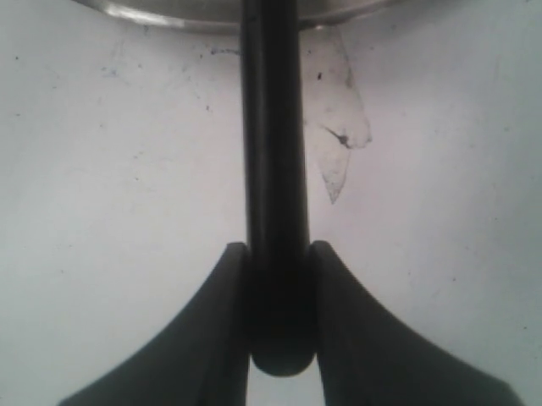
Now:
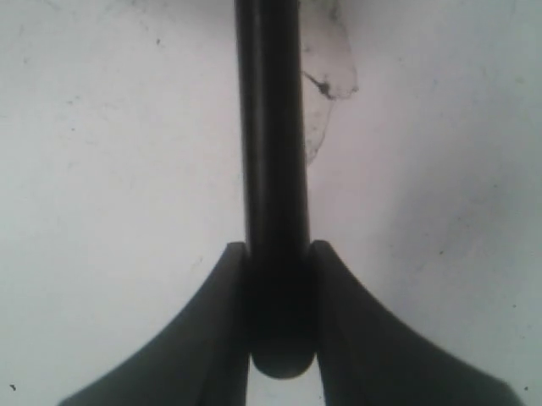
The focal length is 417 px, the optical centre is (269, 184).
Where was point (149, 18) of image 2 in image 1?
[201, 89]
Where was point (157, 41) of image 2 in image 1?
[207, 108]
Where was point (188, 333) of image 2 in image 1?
on the gripper
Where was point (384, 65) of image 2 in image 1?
[392, 120]
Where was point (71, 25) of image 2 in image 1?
[139, 97]
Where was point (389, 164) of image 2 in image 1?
[402, 201]
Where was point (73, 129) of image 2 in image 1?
[137, 179]
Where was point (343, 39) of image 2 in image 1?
[357, 100]
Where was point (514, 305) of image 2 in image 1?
[524, 327]
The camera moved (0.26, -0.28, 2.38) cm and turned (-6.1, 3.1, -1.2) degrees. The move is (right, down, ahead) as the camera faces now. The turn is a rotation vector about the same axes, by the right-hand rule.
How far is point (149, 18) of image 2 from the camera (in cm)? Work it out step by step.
Same point in image 1: (201, 89)
Lens distortion: small
Corrected for the turn = (201, 89) rotated by (6.1, -3.1, 1.2) degrees = (178, 38)
Shift in x = 178 - 149 = 29 px
Pixels from centre = 178 - 269 = -91 px
Depth = (focal length * move right - pixels from centre * move ahead) / shift = (417 * 0.26 - (-91) * 2.38) / 29 = (108.42 - (-216.58)) / 29 = 325 / 29 = 11.2 cm
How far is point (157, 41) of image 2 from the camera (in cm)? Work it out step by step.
Same point in image 1: (207, 108)
Lens distortion: small
Corrected for the turn = (207, 108) rotated by (6.1, -3.1, 1.2) degrees = (184, 58)
Shift in x = 184 - 157 = 27 px
Pixels from centre = 184 - 269 = -85 px
Depth = (focal length * move right - pixels from centre * move ahead) / shift = (417 * 0.26 - (-85) * 2.38) / 27 = (108.42 - (-202.3)) / 27 = 310.72 / 27 = 11.5 cm
